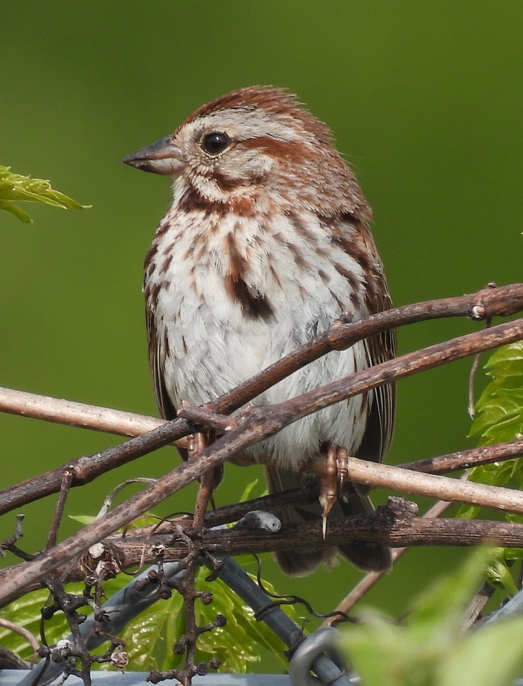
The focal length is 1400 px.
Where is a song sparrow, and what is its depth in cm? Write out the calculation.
Location: (268, 284)
Opposite edges: (223, 96), (330, 559)
Span in pixels = sqrt((330 - 223)**2 + (559 - 96)**2) = 475 px
Real span ~ 11.5 cm
Depth = focal length * real span / span in pixels = 1400 * 11.5 / 475 = 33.9 cm
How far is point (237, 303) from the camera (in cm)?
32.8
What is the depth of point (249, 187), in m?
0.348
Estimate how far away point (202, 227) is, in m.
0.342
